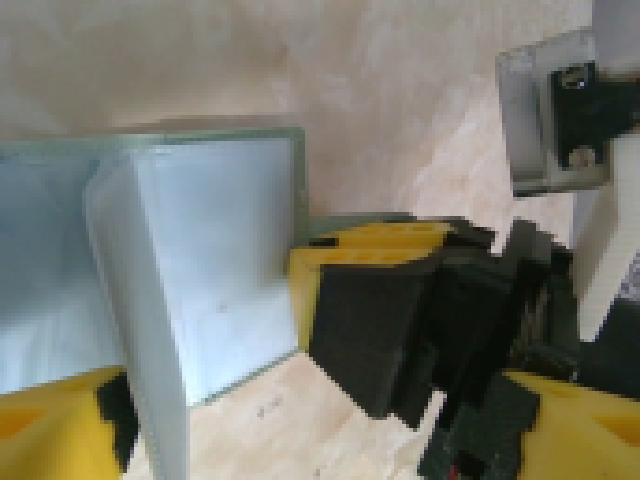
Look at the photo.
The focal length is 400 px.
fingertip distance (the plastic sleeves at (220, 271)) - 0.069 m.
